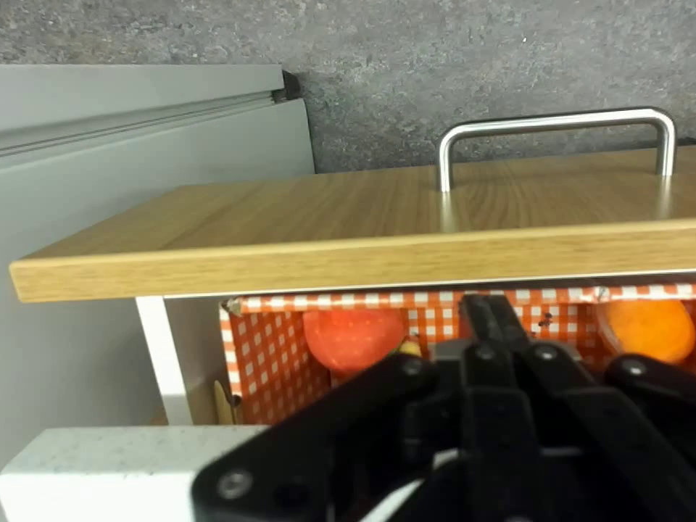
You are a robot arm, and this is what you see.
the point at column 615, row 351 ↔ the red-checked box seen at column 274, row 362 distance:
18.4 cm
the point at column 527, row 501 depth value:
7.2 cm
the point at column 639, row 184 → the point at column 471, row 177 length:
8.1 cm
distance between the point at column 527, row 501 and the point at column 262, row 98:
84.4 cm
